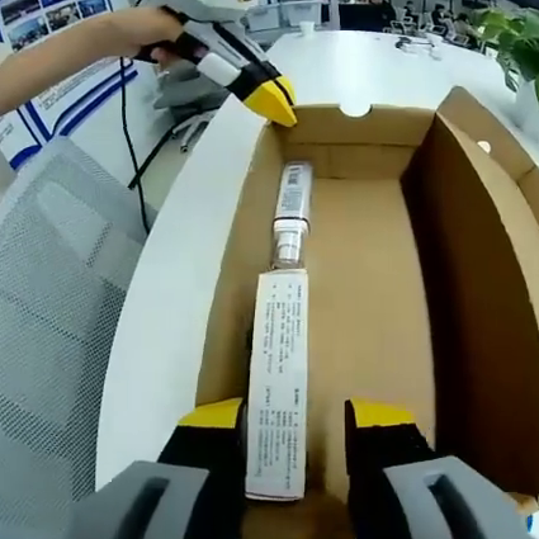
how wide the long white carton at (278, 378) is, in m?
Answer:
Just about 0.025 m.
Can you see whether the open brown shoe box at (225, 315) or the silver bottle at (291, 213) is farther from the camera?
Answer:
The silver bottle sits farther back.
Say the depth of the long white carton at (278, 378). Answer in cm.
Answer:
I'd estimate 11.5 cm.
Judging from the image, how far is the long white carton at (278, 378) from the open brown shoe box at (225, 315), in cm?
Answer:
That's roughly 4.1 cm.
